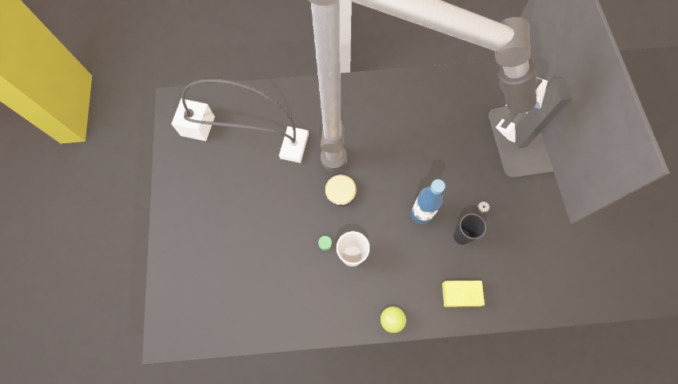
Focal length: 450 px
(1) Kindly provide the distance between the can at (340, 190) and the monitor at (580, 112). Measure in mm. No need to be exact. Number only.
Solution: 604
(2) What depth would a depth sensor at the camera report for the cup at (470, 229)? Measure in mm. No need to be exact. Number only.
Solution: 1191
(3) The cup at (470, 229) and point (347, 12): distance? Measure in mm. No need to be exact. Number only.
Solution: 1156
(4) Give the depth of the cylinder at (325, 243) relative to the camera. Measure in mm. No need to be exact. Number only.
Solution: 1190
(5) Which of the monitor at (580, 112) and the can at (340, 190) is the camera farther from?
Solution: can
